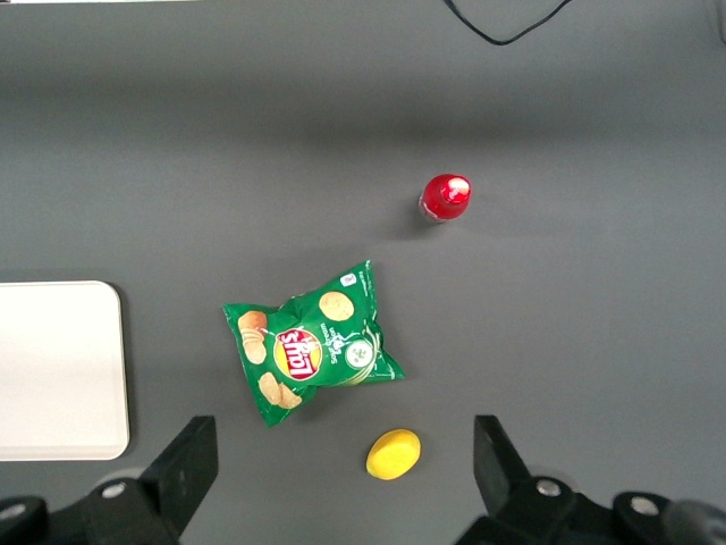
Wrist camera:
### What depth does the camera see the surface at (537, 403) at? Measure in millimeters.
618 mm

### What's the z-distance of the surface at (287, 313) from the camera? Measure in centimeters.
54.5 cm

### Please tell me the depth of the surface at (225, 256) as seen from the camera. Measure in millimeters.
599 mm

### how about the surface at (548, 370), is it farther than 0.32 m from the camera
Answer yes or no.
yes

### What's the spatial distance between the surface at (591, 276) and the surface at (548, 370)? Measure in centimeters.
13.9 cm

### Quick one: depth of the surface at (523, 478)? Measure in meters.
0.107 m

